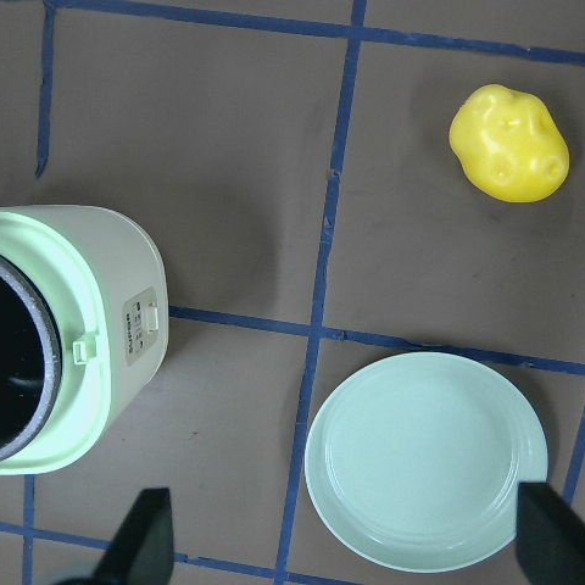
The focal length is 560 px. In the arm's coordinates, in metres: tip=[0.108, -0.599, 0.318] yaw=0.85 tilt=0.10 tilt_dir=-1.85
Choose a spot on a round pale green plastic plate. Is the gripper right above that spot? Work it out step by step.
Round pale green plastic plate: at (424, 444)
Where the gripper would land: (348, 310)
Error right in the picture ≈ 0.065 m
Error up in the picture ≈ -0.117 m
Picture right, in the arm's axes = (cos(yaw), sin(yaw)) = (cos(0.85), sin(0.85)) = (0.660, 0.751)
Picture up, in the arm's axes = (-sin(yaw), cos(yaw)) = (-0.751, 0.660)
Move = error right * picture right + error up * picture up = 0.065 * (0.660, 0.751) + (-0.117) * (-0.751, 0.660) = (0.131, -0.028) m
Goal = tip + move = (0.108, -0.599) + (0.131, -0.028) = (0.239, -0.627) m
Length of the move = sqrt(0.131^2 + (-0.028)^2) = 0.134 m
Lined up (within 0.02 m)? 0.134 >= 0.02, so no
